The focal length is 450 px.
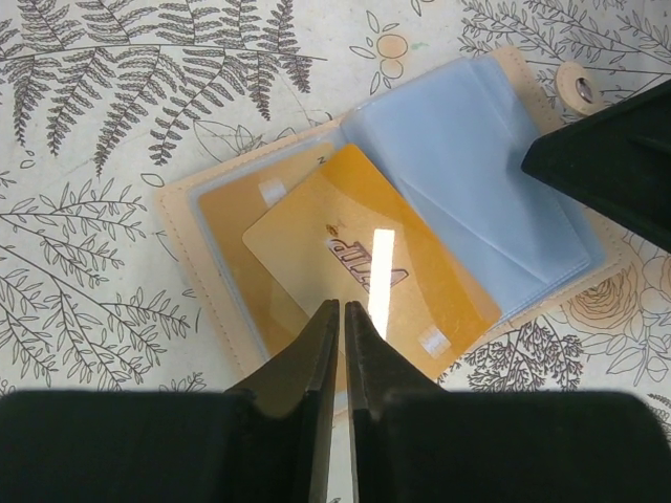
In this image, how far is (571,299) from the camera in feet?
0.581

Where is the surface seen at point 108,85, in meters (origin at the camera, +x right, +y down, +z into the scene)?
(-0.088, -0.064, 0.177)

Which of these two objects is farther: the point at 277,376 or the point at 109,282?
the point at 109,282

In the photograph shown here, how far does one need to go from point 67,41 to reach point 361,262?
144 millimetres

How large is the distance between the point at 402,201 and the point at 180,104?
0.309 feet

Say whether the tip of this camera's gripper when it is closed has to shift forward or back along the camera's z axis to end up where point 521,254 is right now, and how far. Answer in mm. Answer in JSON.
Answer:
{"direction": "forward", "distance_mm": 19}

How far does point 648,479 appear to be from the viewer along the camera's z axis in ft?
0.095

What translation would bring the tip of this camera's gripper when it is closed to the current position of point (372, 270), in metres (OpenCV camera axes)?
(0.010, -0.014, 0.003)

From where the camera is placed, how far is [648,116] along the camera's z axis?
12.9 cm

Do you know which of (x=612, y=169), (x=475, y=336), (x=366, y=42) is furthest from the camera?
(x=366, y=42)

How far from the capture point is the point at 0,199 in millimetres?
169

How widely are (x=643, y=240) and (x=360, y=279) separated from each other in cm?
12.4

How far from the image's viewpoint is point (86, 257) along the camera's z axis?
0.168 m

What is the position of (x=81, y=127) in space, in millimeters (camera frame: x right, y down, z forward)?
(-97, -47, 174)

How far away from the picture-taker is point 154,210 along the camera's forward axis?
172 mm

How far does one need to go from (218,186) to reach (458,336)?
0.102 metres

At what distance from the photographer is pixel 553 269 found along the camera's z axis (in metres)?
0.169

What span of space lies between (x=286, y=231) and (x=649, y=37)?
7.19 inches

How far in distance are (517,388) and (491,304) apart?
0.037 m

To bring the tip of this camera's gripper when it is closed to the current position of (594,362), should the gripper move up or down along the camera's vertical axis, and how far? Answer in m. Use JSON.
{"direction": "down", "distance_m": 0.024}

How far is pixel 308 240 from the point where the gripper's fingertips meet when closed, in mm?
28

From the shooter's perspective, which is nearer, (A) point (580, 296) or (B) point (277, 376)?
(B) point (277, 376)

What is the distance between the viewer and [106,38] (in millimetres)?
179

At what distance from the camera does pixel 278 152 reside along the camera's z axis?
0.176 meters

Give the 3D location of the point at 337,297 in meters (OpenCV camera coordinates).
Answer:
(0.001, 0.015, 0.152)

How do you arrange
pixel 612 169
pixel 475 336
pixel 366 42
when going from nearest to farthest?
pixel 612 169, pixel 475 336, pixel 366 42

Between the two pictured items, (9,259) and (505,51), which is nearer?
(9,259)
